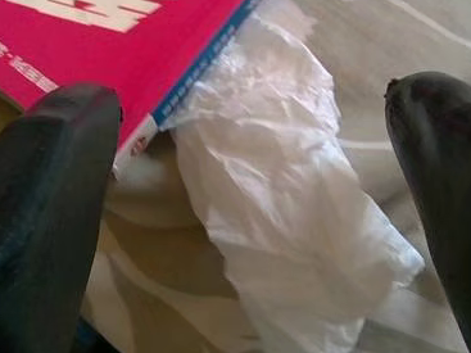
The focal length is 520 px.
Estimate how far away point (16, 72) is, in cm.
12.3
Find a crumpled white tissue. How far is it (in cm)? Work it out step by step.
Position in the image: (279, 185)
Edges: (219, 57), (357, 335)
Span in pixels = √((357 - 219)² + (335 - 57)²) = 310 px
Physical span ≈ 7.6 cm
Distance = focal length · physical span / span in pixels = 520 · 7.6 / 310 = 12.7 cm
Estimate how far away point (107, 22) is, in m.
0.13
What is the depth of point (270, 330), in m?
0.12
